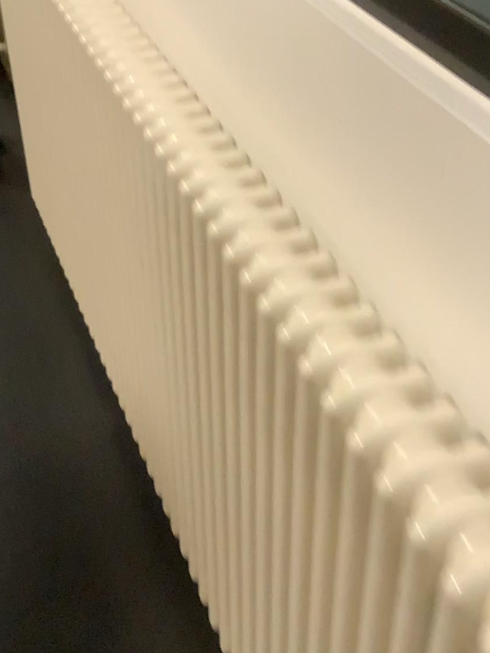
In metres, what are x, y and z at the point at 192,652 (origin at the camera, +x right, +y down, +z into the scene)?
(-0.08, 0.52, 1.54)

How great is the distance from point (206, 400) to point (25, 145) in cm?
125

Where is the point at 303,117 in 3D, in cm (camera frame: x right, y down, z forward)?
(6, -21, 95)

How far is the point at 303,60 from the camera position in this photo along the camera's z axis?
0.91 meters

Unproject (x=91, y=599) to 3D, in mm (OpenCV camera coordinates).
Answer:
(-260, 461, 1625)

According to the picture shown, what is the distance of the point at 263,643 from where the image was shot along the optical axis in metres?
1.16

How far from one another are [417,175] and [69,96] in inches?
38.6

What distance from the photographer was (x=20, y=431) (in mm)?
1925

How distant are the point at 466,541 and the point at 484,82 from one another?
0.32m

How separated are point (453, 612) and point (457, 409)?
181mm

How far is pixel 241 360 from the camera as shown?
3.13 ft

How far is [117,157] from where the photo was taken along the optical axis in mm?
1264

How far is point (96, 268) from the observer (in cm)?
163

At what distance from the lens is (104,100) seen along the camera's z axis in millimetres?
1244

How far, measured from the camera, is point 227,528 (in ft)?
4.02

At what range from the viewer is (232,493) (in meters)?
1.15
